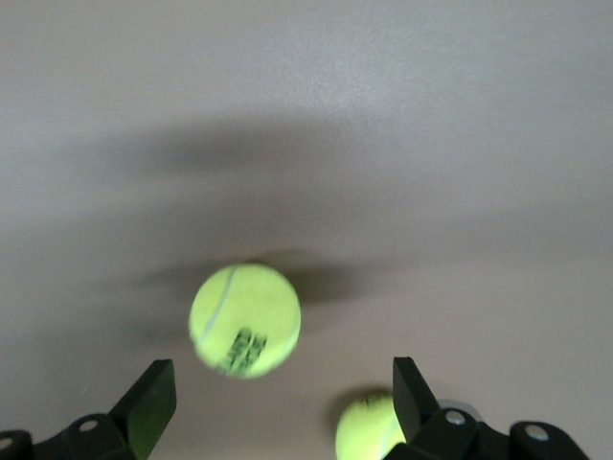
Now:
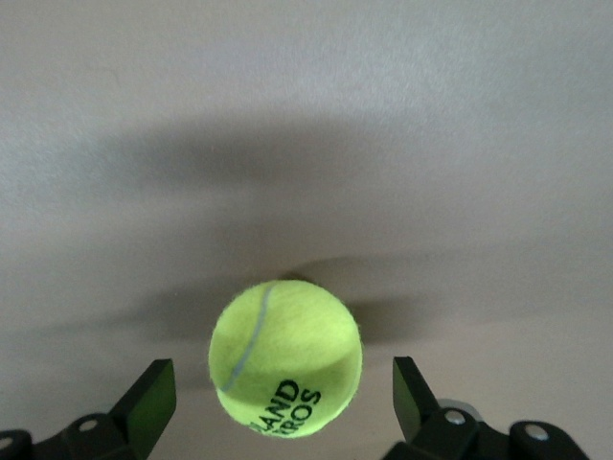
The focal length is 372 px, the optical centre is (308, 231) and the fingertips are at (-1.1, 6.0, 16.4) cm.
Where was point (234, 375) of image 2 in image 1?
[206, 330]
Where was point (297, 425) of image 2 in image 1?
[250, 366]
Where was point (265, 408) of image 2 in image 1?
[227, 354]
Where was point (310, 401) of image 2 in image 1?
[258, 348]
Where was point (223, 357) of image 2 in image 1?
[200, 318]
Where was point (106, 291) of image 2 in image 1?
[108, 260]
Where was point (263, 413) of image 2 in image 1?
[226, 357]
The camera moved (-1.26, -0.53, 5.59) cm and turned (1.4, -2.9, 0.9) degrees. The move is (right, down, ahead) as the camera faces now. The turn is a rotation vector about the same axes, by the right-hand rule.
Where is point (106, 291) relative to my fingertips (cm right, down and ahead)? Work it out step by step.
In image 1: (108, 260)
Lens distortion: small
Without the rotation = (108, 260) rotated by (-1.4, 2.9, -0.9) degrees = (132, 271)
Disparity in x = 132 − 106 = 26 px
Pixels from centre = 132 − 308 = -176 px
Depth = (focal length × move right − pixels from centre × move ahead) ÷ disparity = (372 × (-1.26) − (-176) × 5.59) ÷ 26 = (-468.72 − (-983.84)) ÷ 26 = 515.12 ÷ 26 = 19.8 cm
Right of the camera = (x − centre x) × depth ÷ focal length = (106 − 308) × 19.8 ÷ 372 = -10.8 cm
Down from the camera = (y − centre y) × depth ÷ focal length = (291 − 231) × 19.8 ÷ 372 = 3.2 cm
From the fingertips = (right, down, depth) − fingertips = (-10.8, 3.2, 19.8) − (-1.1, 6.0, 16.4) = (-9.7, -2.8, 3.4) cm
Between the fingers? no
